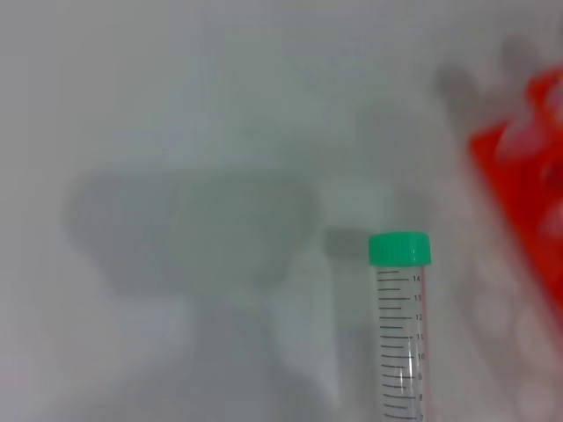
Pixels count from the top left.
Of pixel <266, 385> and pixel <444, 32>, the one nearer the lens is pixel <266, 385>.
Along the camera's viewing axis, pixel <190, 178> is 229mm out.
Seen from the camera, pixel <172, 41> lies at a depth of 243mm.
Looking through the camera, pixel <148, 76> is about 238mm away.
The photo places pixel <386, 200> at a depth of 238mm.
